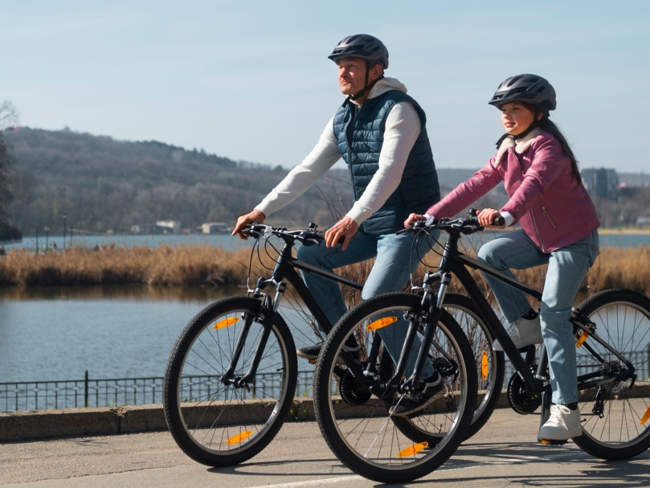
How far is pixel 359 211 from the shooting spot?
435cm

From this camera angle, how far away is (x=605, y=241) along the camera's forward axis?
20104mm

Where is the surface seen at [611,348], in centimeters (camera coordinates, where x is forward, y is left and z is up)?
(476, -149, -55)

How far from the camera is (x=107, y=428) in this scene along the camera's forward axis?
5.32 meters

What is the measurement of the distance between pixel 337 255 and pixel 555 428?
1.36 metres

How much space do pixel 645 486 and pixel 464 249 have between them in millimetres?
3579

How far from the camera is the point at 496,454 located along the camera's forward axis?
4795 mm

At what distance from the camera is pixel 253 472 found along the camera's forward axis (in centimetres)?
429

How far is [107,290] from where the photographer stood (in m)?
35.4

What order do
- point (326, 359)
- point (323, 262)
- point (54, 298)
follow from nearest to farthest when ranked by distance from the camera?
point (326, 359)
point (323, 262)
point (54, 298)

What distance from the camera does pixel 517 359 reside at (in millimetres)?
4416

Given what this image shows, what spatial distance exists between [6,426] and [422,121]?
111 inches

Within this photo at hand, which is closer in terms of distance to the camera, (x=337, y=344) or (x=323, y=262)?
(x=337, y=344)

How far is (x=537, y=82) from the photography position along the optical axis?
173 inches

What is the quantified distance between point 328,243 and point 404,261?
0.46m

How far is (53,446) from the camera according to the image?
491 centimetres

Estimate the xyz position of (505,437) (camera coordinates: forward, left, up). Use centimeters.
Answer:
(529, -105, -112)

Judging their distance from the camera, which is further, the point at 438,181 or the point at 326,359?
the point at 438,181

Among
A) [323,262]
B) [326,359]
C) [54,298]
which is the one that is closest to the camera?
[326,359]

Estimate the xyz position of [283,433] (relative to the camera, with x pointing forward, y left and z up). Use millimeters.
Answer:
(5350, 244, -1110)

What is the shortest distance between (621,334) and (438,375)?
4.39 ft

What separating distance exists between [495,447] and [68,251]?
112 feet
